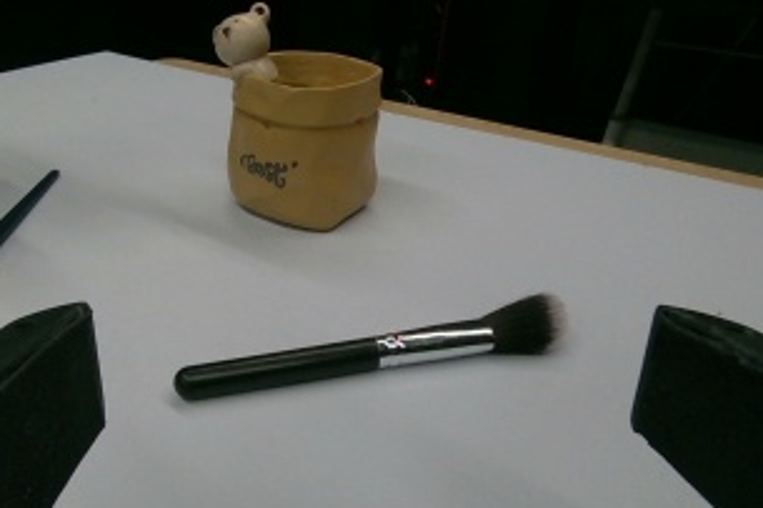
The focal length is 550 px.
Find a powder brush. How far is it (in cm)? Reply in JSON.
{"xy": [376, 346], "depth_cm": 20.2}
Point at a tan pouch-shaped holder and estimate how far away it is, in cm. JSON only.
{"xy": [306, 138], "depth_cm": 26.6}
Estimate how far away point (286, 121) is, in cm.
26.3
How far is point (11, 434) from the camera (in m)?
0.063
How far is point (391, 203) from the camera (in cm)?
32.7
